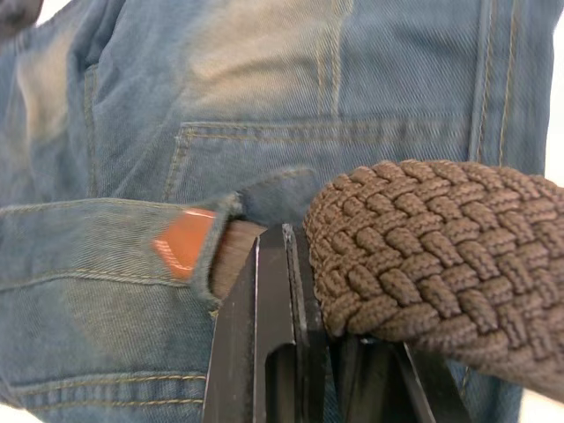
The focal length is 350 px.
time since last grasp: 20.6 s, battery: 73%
> Please tell me the depth of the surface at <33, 47> as seen from the camera. (in m) No need to be exact.
0.31
> Answer this for the image: the surface at <247, 166> closer to the camera than the surface at <523, 148>? Answer yes or no.
No.
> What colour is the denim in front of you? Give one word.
Blue
> Of the two, the braided belt seen at <423, 256> and the surface at <122, 34>, which one is farther back?
surface at <122, 34>
> At what distance from the camera does the surface at <60, 118> appear in m? No need to be exact.
0.24
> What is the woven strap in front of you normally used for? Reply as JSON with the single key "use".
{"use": "holding up trousers around the waist"}
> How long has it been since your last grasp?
It has been 20.6 s since my last grasp.
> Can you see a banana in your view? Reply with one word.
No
